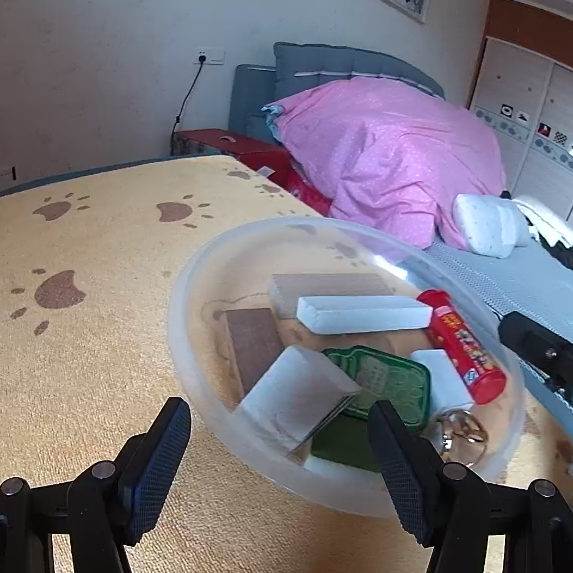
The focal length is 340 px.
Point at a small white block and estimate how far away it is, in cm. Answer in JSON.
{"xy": [323, 313], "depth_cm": 18.8}
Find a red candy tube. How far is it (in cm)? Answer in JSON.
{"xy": [450, 333], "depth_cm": 19.7}
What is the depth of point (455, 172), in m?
1.055
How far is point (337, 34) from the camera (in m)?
1.455
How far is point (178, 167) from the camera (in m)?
0.386
